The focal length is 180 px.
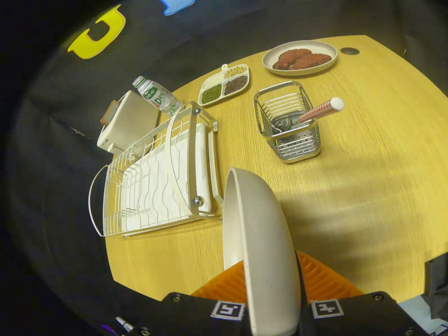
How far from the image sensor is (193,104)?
365 millimetres

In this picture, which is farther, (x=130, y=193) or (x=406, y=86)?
(x=130, y=193)

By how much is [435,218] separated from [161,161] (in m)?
0.59

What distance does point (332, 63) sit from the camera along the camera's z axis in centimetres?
33.6

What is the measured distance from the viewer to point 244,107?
0.41 meters

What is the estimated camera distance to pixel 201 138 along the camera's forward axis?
0.41 meters

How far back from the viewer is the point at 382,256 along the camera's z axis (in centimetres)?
14.6

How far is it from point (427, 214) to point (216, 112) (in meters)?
0.50

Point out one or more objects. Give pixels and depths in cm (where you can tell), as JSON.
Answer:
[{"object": "plate", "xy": [264, 254], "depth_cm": 7.6}, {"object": "black cloth wall", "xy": [308, 10]}, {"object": "yellow wood-grain desk", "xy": [393, 157], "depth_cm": 18.9}, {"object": "table", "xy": [393, 186], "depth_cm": 17.6}, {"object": "round dark grommet", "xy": [349, 50], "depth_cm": 33.0}]

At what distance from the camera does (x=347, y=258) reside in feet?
0.58

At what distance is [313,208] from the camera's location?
0.23m

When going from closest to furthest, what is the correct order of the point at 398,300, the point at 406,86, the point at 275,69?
the point at 398,300, the point at 406,86, the point at 275,69

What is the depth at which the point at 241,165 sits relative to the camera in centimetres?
34.2

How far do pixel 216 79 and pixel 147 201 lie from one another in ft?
1.45

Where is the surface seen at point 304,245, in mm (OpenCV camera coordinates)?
(106, 127, 220)

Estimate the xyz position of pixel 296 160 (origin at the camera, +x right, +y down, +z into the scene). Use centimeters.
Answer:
(11.3, -1.5, 27.5)

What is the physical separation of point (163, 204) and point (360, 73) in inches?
22.52

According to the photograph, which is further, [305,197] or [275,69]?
[275,69]
